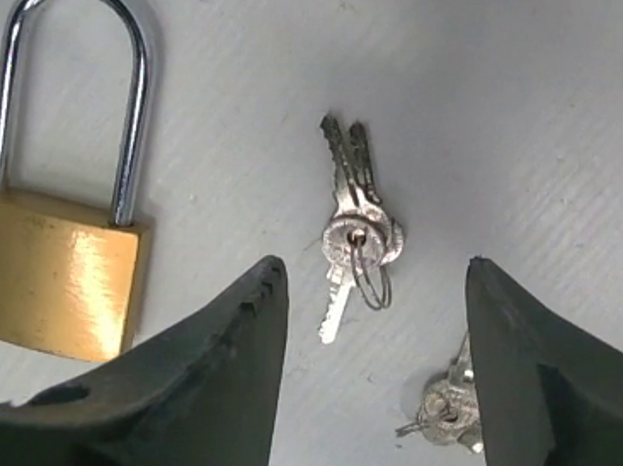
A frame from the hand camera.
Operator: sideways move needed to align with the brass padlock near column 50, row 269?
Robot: Left: 9.9cm
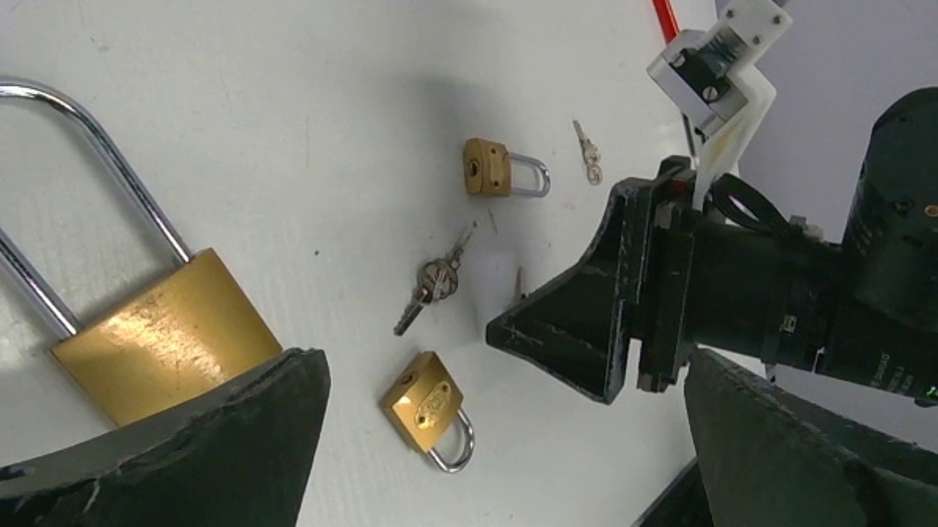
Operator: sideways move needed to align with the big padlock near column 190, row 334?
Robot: Left: 10.0cm
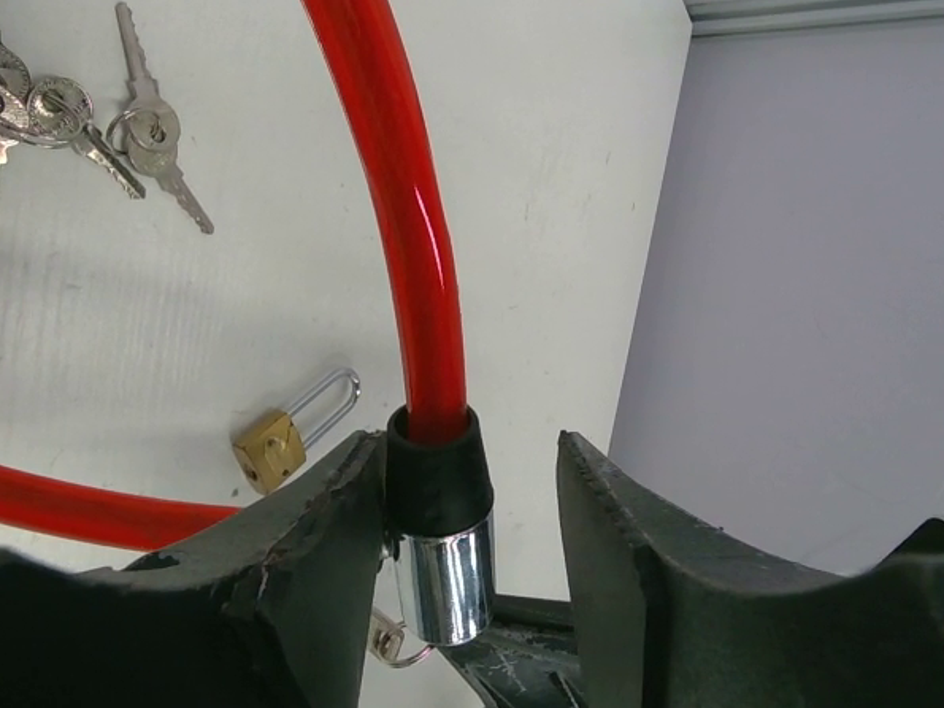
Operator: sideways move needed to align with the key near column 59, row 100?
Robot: Left: 12.5cm
